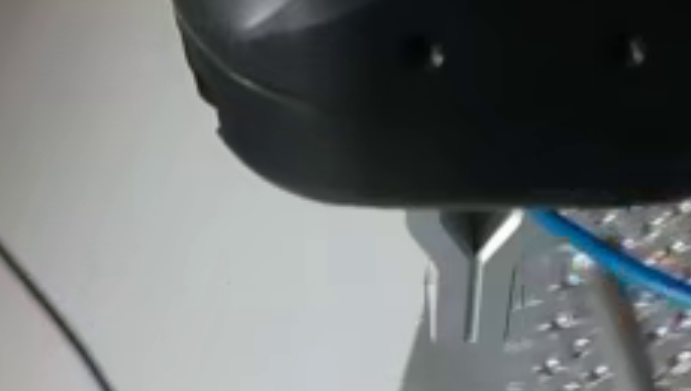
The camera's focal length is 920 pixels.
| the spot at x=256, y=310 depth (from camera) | 1.2 m. |
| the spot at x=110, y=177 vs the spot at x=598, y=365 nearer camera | The spot at x=598, y=365. |
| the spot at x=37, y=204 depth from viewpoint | 1.5 m. |
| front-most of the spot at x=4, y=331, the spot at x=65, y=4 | The spot at x=4, y=331. |
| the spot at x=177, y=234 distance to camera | 1.4 m. |
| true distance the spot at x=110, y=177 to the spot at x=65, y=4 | 0.5 m. |
